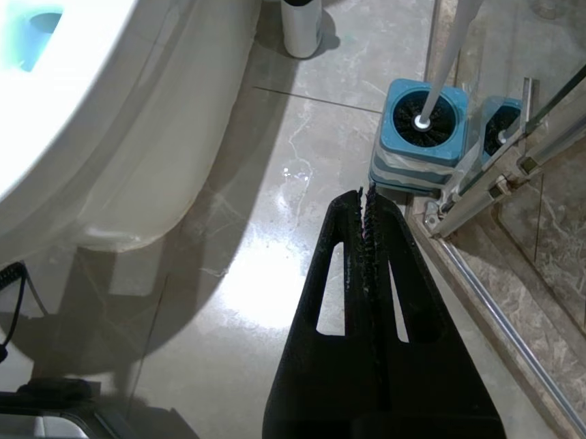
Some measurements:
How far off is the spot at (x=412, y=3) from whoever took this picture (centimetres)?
It's about 79.6cm away.
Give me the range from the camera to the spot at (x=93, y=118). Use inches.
Roughly 12.8in from the viewpoint.
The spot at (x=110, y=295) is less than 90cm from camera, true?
Yes.
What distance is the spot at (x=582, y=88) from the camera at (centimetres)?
Its depth is about 27.5cm.
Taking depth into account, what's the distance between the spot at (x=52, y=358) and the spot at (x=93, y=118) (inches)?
Looks like 18.3in.
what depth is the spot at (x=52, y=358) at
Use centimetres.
Maybe 64.3cm.
